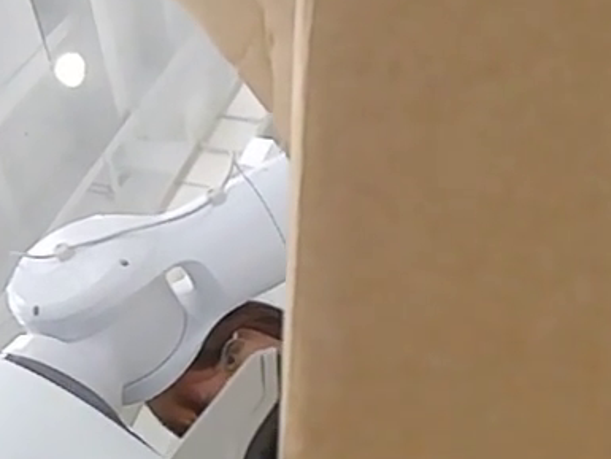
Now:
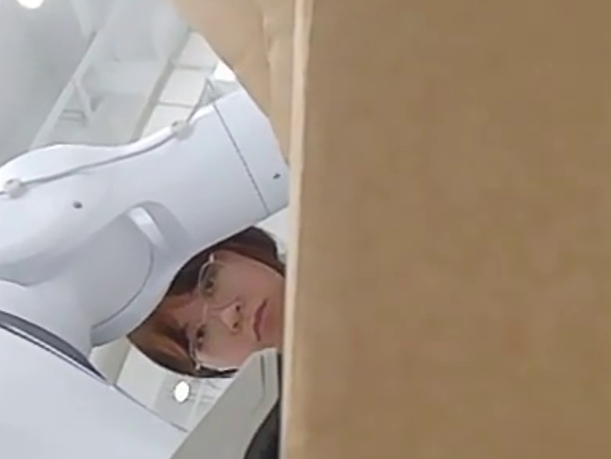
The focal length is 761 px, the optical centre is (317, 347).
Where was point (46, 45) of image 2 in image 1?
[82, 122]
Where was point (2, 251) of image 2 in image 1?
[50, 308]
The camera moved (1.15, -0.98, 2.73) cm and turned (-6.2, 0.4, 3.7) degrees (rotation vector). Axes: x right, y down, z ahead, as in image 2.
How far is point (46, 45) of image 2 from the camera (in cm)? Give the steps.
Same point in image 1: (82, 122)
Lens distortion: small
With the camera's turn undone = (82, 122) rotated by (6.2, -0.4, -3.7) degrees = (50, 45)
Parallax in x = 50 − 46 = 4 px, too small to triangulate
Depth ≈ 543.6 cm
